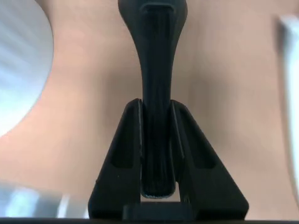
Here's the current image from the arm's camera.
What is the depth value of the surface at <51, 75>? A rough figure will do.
Its depth is about 220 mm.

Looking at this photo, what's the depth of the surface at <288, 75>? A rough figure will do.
Around 195 mm.

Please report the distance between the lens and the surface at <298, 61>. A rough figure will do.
The camera is 194 mm from the surface at <298, 61>.

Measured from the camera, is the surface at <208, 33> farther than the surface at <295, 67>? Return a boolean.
true

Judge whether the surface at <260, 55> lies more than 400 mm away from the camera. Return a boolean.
false

